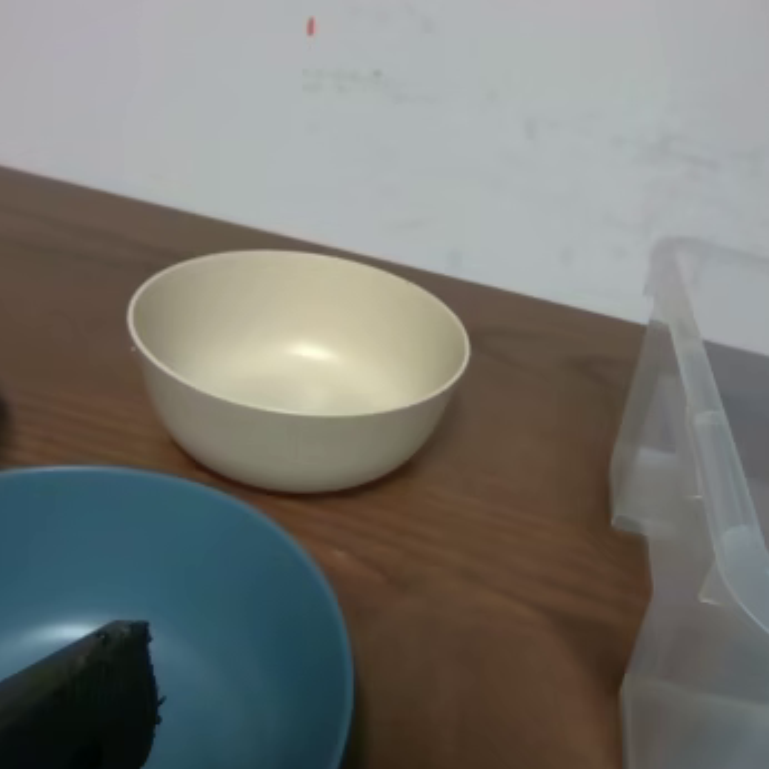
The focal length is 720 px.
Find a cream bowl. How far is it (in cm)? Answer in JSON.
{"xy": [305, 354], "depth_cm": 43.8}
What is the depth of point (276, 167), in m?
0.579
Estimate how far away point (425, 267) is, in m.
0.608
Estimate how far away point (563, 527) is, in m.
0.375
